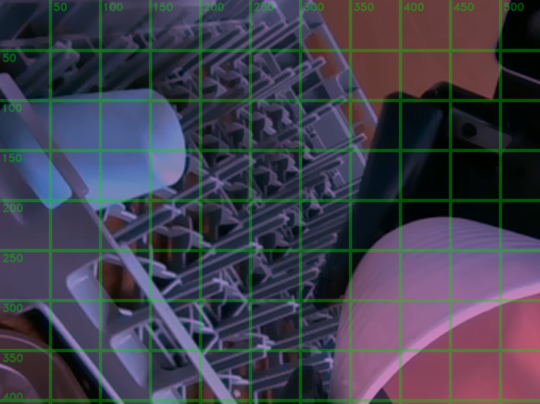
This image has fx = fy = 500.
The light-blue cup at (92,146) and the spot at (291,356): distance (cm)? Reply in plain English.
Measured in 3D, the distance from the light-blue cup at (92,146) to the spot at (291,356) is 26.4 centimetres.
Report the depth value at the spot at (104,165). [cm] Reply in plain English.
The estimated depth of the spot at (104,165) from the camera is 28.5 centimetres.
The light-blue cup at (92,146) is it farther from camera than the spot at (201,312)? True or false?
false
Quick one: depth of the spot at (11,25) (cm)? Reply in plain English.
Looking through the camera, the spot at (11,25) is about 35.9 centimetres away.
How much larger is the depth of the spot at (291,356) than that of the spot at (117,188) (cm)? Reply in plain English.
Compared with the spot at (117,188), the spot at (291,356) is farther from the lens by 15.4 centimetres.
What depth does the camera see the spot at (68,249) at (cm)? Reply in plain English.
Relative to the camera, the spot at (68,249) sits at a depth of 26.6 centimetres.
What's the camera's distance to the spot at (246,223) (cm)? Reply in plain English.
The spot at (246,223) lies at roughly 47.9 centimetres from the camera.
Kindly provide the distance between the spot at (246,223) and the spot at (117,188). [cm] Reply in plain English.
distance from the spot at (246,223) to the spot at (117,188) is roughly 19.7 centimetres
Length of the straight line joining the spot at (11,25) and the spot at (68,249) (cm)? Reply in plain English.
The segment joining the spot at (11,25) and the spot at (68,249) has a length of 18.4 centimetres.
